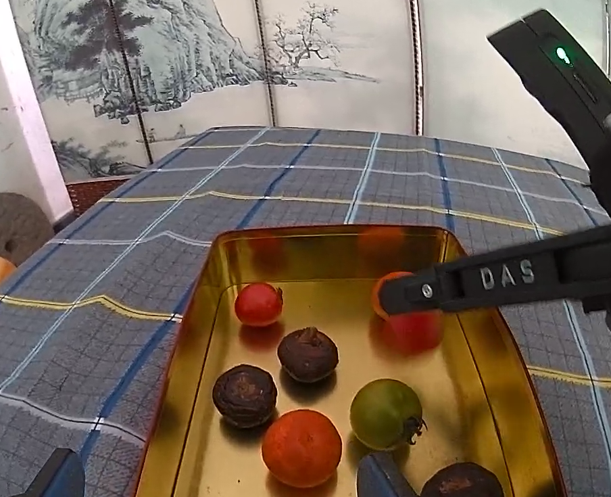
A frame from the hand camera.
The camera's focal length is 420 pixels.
When you look at this picture and think about how far things are from the camera, which would you say is nearer, the gold tin at <543, 446> or the spot at <170, 189>?

gold tin at <543, 446>

Which one's further back, the spot at <7, 166> or the spot at <322, 232>?

spot at <7, 166>

Range to the spot at <252, 410> in millimetres? No need to be exact.

200

Which of the spot at <146, 128> and the spot at <193, 360> is at the greater distance from the camera?

spot at <146, 128>

Say the depth of the spot at <368, 435>. Measure in millimetres. No need to be exact.

181

How far is the gold tin at <543, 446> away from the spot at <252, 410> in millimetres? No need to be exact.

146

